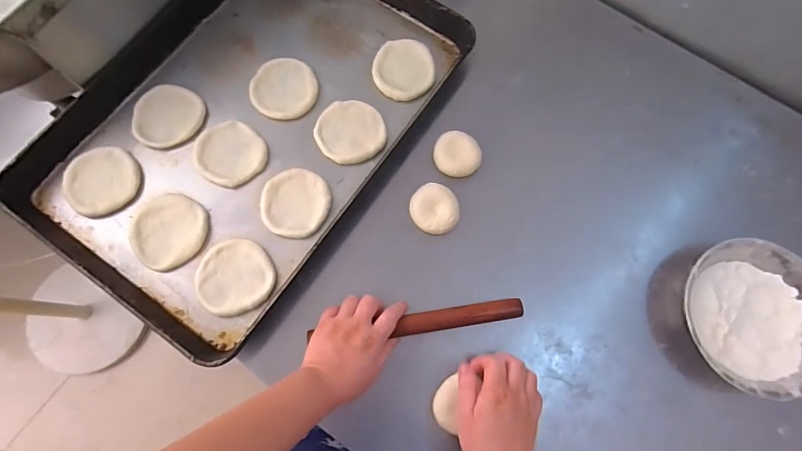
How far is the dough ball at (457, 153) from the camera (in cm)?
61.7
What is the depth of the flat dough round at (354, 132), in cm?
62.7
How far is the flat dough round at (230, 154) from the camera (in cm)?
61.5
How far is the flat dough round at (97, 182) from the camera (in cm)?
59.4
